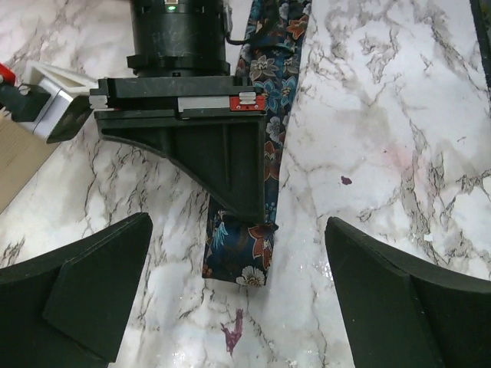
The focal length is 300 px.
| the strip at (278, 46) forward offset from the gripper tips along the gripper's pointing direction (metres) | 0.210 |
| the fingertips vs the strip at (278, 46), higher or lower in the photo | lower |
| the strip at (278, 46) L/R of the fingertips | right |
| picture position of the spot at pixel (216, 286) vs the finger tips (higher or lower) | lower |
